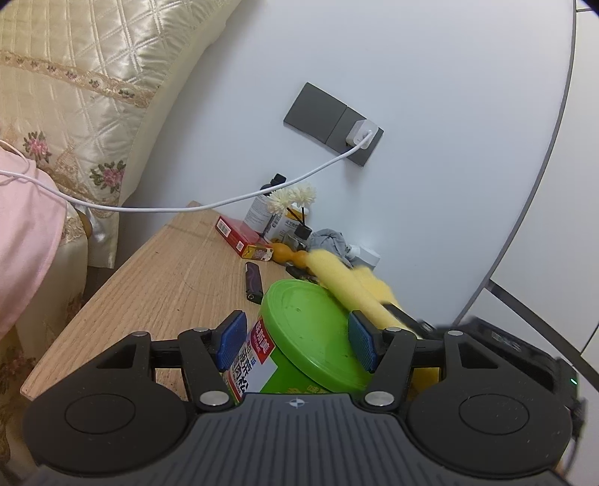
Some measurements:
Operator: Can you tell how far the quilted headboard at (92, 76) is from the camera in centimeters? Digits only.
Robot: 26.1
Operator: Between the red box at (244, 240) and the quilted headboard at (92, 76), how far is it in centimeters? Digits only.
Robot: 34.3
